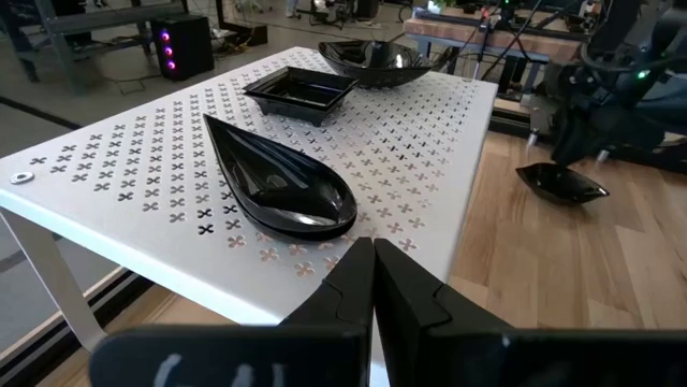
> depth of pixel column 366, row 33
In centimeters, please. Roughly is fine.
450 centimeters or so.
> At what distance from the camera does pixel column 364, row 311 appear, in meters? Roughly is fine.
Roughly 0.06 meters from the viewpoint.
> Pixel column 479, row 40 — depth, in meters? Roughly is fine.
It's about 1.50 meters away.
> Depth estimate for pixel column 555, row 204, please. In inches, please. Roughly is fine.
About 18 inches.
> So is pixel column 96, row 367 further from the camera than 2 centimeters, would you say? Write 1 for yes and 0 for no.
1
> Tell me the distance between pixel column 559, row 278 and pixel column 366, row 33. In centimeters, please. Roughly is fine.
About 469 centimeters, straight-line.
